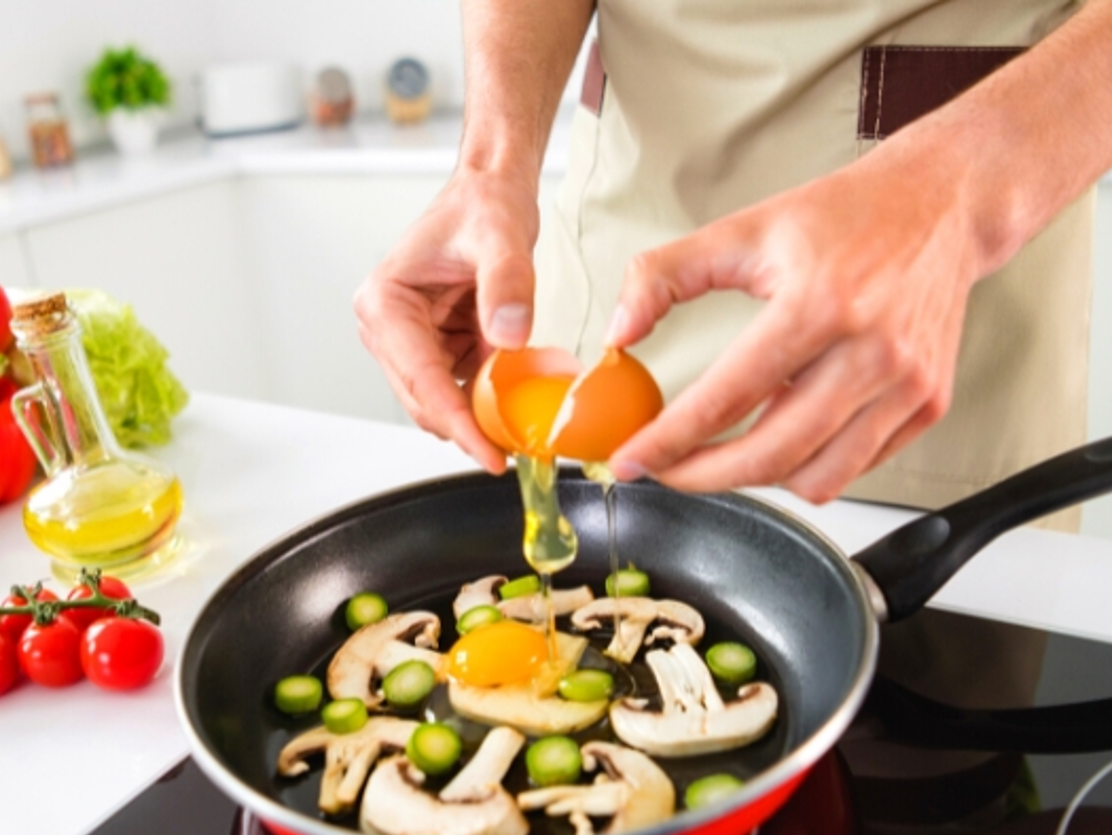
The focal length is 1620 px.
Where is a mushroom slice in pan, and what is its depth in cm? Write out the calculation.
Pixel: (452, 804)
Endpoints: (361, 814), (509, 793)
Apparent span = √((509 − 361)² + (814 − 793)²) = 149 px
True span ≈ 5.7 cm
Depth = focal length × true span ÷ apparent span = 1620 × 5.7 ÷ 149 = 62.0 cm
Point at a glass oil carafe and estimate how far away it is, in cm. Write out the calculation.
Pixel: (85, 460)
Endpoints: (28, 304), (128, 577)
Apparent span = √((128 − 28)² + (577 − 304)²) = 291 px
True span ≈ 14.8 cm
Depth = focal length × true span ÷ apparent span = 1620 × 14.8 ÷ 291 = 82.4 cm
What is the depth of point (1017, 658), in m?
0.70
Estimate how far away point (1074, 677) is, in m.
0.69
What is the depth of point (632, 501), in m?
0.79
